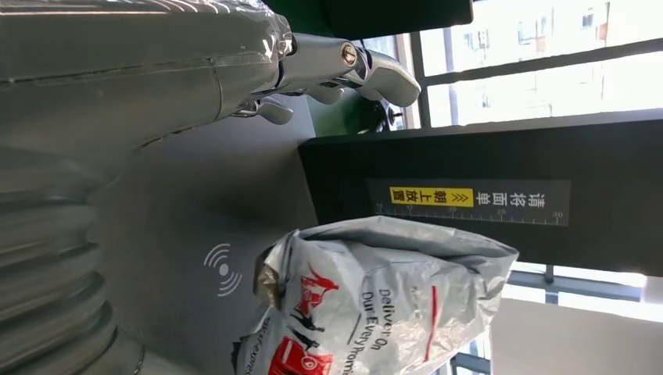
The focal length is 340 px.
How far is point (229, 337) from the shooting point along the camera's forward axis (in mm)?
333

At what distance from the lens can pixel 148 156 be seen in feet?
0.870

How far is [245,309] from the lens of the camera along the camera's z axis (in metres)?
0.352

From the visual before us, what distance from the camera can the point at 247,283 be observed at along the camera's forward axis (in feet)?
1.164
